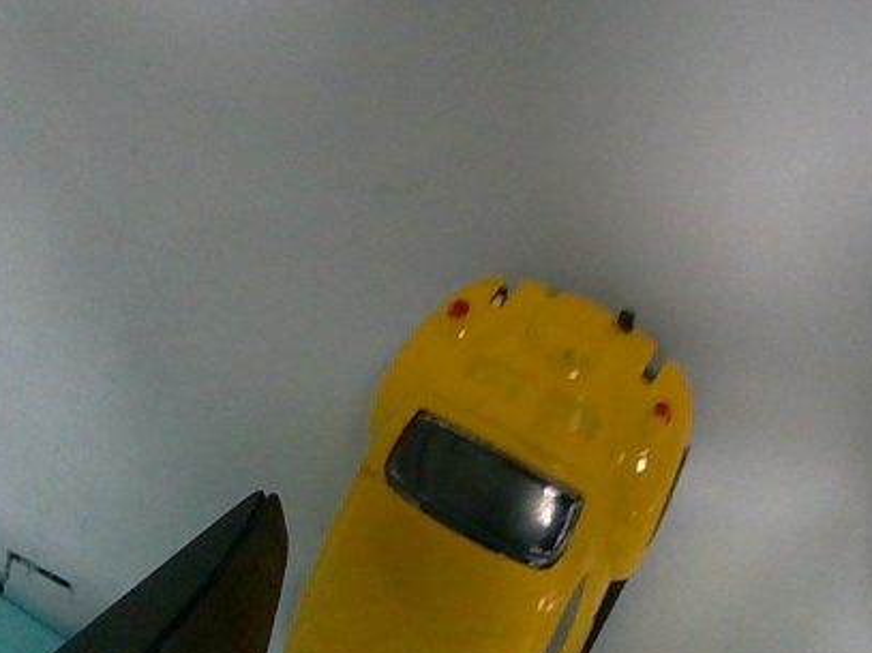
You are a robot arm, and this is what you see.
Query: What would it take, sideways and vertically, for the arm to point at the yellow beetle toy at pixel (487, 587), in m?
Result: Approximately 0.015 m to the left and 0.012 m down.
